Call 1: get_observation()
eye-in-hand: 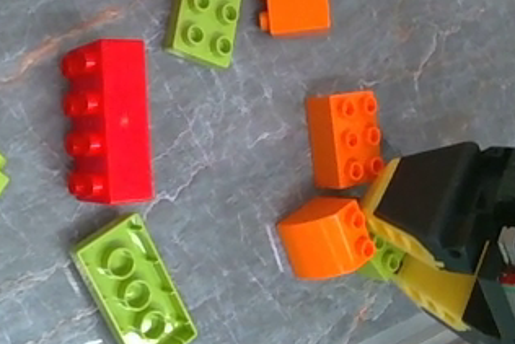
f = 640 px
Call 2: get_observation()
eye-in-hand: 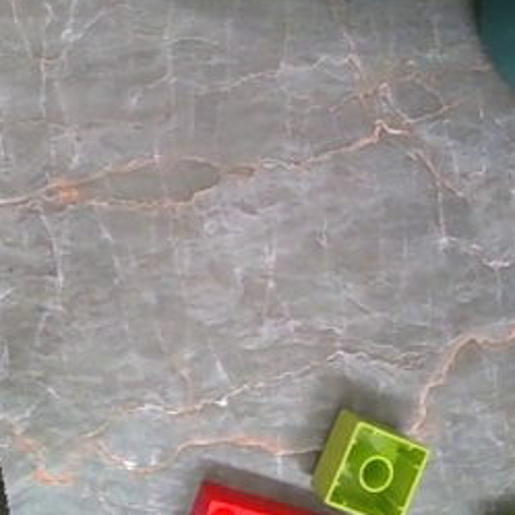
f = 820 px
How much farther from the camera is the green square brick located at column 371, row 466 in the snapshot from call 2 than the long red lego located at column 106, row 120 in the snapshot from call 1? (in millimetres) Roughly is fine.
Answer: 61 millimetres
